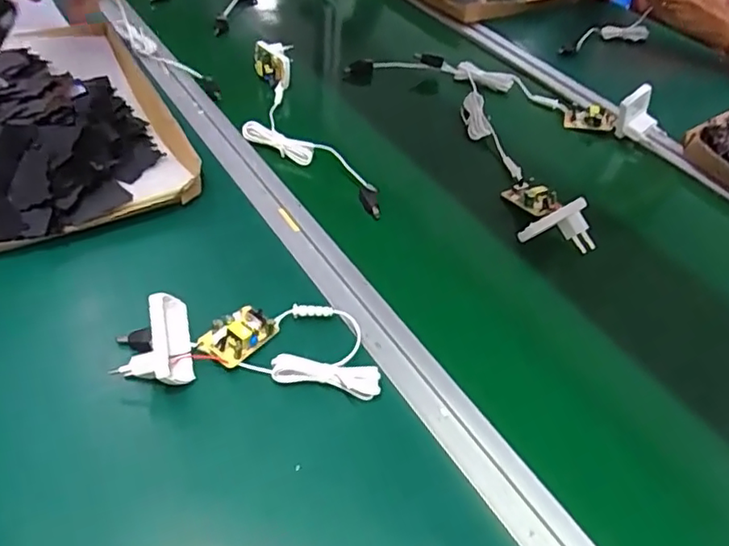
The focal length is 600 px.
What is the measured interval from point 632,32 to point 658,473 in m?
0.673

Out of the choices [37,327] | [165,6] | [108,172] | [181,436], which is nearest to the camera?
[181,436]

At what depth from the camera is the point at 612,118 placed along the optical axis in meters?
0.723

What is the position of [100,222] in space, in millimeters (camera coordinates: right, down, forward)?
(-230, -44, 525)

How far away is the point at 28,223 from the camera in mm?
494

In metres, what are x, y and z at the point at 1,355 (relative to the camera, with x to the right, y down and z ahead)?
(-0.258, 0.059, 0.429)

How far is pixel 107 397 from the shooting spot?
1.360 ft

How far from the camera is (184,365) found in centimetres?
41.6

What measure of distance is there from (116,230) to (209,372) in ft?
0.603

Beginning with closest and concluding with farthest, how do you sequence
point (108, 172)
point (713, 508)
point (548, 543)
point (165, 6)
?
point (548, 543)
point (108, 172)
point (713, 508)
point (165, 6)

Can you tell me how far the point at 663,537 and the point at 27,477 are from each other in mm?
607

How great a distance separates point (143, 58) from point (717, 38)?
789 mm

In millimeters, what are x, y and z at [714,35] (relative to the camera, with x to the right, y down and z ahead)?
(496, -337, 854)

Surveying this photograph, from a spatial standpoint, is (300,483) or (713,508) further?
(713,508)

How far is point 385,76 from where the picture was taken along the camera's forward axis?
79.3 cm

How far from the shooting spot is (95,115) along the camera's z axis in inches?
22.89

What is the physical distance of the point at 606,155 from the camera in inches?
29.73

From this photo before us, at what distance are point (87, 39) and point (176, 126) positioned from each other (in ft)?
0.703

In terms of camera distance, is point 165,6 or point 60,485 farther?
point 165,6

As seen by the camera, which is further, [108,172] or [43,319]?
[108,172]

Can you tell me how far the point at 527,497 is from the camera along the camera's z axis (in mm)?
385

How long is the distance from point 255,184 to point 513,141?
15.00 inches

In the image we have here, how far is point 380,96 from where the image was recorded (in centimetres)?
81.6
